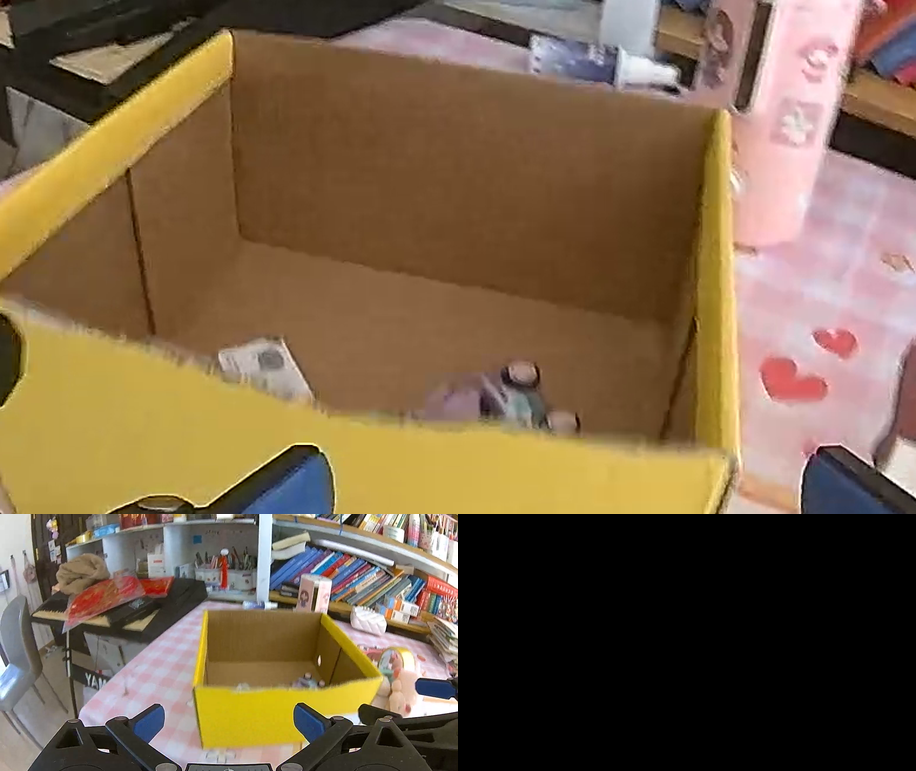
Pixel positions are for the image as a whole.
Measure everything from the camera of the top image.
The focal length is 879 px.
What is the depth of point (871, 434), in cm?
38.3
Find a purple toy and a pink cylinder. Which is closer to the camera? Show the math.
Purple toy: pixel (496, 392), depth ≈ 31.9 cm
Pink cylinder: pixel (782, 93), depth ≈ 45.4 cm
Depths: 31.9 < 45.4
Answer: purple toy
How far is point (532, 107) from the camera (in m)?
0.385
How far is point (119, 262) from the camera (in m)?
0.323
